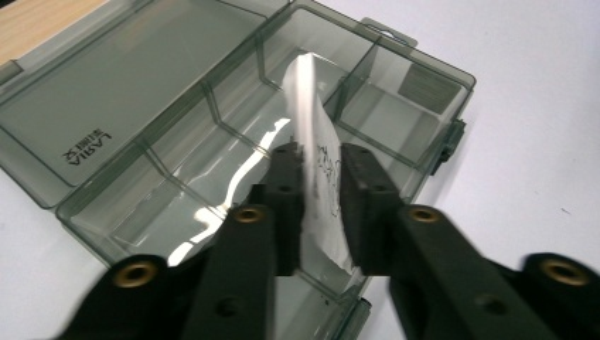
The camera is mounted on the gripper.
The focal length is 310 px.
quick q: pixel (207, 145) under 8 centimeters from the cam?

No.

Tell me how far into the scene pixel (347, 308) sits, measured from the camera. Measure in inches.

4.9

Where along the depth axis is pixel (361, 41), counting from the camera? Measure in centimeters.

20.5

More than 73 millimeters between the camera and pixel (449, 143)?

Yes.

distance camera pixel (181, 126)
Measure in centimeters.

18.1

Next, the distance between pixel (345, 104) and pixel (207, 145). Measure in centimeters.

9.7

